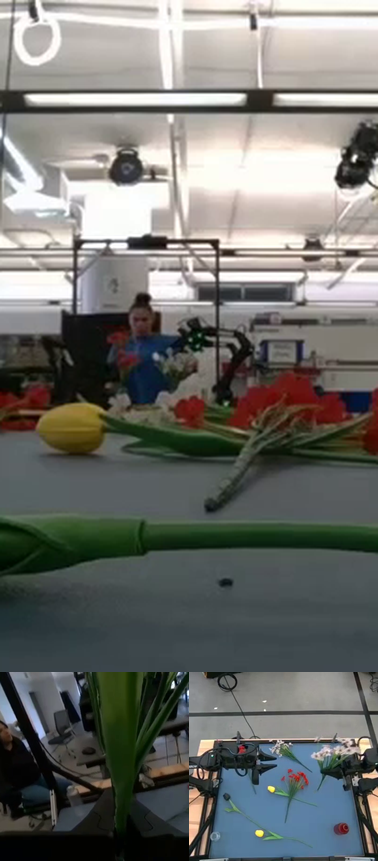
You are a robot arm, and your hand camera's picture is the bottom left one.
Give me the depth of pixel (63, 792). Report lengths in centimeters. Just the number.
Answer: 81.5
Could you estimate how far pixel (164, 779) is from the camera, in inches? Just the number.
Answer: 30.4
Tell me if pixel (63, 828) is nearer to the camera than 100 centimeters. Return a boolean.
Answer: true
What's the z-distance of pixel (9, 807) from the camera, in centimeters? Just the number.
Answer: 86.9
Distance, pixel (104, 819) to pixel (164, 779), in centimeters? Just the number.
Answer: 77.3
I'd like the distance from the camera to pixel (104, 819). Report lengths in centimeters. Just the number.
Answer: 6.7
